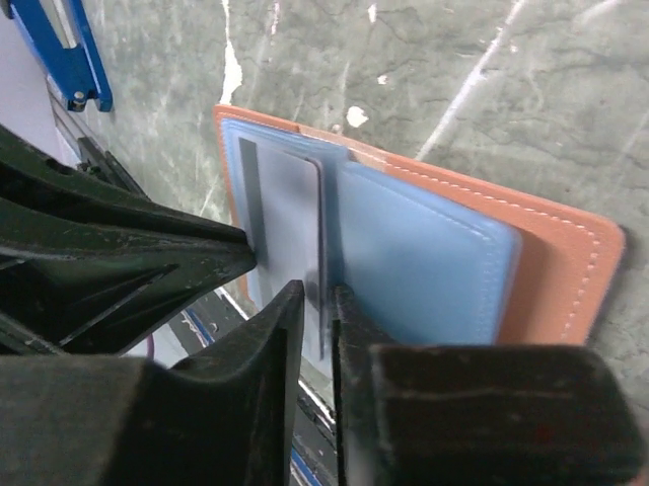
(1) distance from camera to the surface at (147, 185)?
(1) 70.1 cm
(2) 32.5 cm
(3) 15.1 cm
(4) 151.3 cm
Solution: 2
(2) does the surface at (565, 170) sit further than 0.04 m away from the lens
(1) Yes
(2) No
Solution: 1
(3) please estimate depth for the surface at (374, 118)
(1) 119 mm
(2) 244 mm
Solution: 1
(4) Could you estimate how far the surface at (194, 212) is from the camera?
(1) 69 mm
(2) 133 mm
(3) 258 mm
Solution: 3
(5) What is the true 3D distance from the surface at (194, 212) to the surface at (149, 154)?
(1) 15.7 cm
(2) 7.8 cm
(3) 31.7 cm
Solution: 2
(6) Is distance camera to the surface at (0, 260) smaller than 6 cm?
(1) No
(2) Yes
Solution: 1
